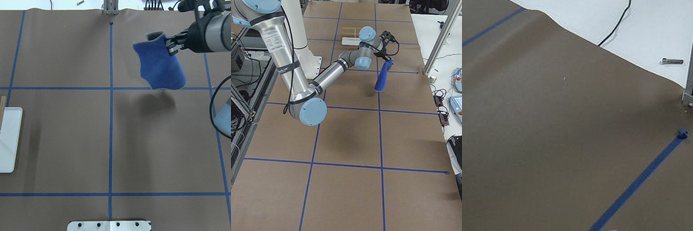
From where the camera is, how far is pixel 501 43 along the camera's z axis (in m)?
0.733

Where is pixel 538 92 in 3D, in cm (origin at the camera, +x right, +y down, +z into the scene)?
(-5.7, -3.3, 64.3)

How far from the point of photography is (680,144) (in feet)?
1.805

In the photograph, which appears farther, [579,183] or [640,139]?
[640,139]

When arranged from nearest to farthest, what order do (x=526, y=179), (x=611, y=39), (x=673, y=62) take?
(x=526, y=179) → (x=673, y=62) → (x=611, y=39)

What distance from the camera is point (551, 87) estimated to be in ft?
2.133

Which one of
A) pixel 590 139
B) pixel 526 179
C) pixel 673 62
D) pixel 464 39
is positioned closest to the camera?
pixel 526 179

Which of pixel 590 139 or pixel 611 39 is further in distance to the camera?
pixel 611 39

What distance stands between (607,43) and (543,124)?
346 millimetres

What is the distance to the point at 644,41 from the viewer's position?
2.887 ft

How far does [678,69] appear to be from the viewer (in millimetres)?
809

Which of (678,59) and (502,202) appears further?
(678,59)

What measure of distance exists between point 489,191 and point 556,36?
1.039ft

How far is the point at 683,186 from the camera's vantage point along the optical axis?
505 millimetres

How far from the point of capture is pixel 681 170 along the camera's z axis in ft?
1.706

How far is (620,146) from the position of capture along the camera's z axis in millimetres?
558

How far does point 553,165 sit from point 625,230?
0.133m

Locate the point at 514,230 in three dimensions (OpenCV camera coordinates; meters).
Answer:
(-0.072, 0.133, 0.486)

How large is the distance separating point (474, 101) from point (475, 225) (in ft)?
0.687

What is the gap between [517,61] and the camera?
699 mm

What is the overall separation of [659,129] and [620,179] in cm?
9.9

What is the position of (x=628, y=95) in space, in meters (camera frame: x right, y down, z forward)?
(0.075, -0.030, 0.623)

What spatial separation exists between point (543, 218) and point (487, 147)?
141 millimetres
